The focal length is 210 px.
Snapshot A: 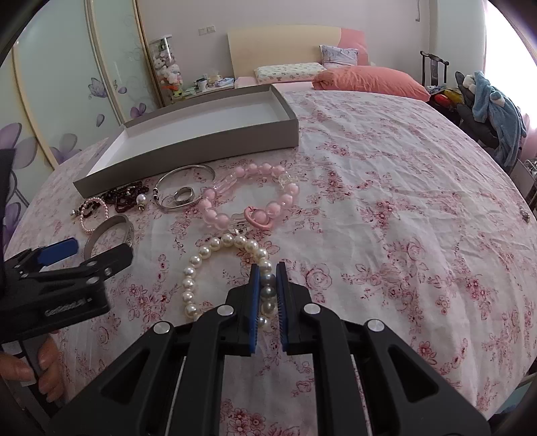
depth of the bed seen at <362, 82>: 35.2 inches.
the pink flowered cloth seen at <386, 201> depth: 6.2 inches.
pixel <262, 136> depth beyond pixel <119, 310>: 3.6 inches.
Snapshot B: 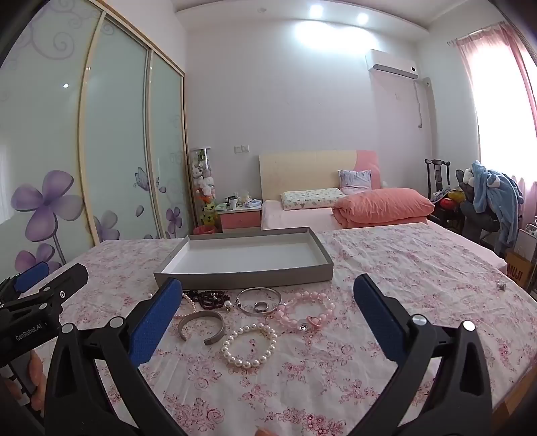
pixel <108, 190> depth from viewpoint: 41.0 inches.
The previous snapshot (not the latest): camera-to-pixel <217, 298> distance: 4.8 inches.
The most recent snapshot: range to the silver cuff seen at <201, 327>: 9.8 inches.
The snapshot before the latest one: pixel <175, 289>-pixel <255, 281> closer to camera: Pixel <255, 281>.
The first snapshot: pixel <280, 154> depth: 8.6 inches.
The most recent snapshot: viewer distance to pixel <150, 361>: 7.0 inches.
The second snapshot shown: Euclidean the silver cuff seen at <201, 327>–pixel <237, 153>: 91.7 inches.
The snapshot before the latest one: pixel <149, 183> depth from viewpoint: 8.5 inches.
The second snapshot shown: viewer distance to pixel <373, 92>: 83.7 inches.
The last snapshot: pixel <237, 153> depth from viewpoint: 93.3 inches.
